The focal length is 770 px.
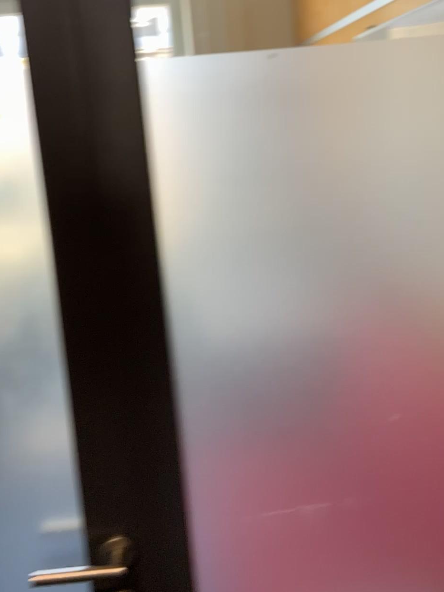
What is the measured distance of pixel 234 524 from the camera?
121 cm

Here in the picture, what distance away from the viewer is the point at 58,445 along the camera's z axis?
46.3 inches

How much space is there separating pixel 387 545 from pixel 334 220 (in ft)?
1.74

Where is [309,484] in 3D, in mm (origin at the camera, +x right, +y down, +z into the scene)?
(135, 292, 1211)

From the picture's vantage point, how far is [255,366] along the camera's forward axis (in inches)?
45.9

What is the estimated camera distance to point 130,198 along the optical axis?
3.49ft

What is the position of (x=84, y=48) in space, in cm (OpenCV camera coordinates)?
(-19, -34, 103)

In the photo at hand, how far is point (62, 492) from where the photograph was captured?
1194 millimetres

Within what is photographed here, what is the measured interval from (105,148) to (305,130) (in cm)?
29

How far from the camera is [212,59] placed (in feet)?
3.56

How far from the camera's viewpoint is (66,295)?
1111 mm

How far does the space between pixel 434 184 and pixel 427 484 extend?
476mm

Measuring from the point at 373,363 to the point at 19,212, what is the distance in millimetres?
575

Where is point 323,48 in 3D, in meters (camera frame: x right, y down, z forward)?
(0.15, -0.37, 1.13)

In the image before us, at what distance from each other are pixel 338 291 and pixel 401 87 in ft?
1.04

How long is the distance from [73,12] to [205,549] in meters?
0.81

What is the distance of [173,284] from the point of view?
1.13 metres

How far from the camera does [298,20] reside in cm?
440
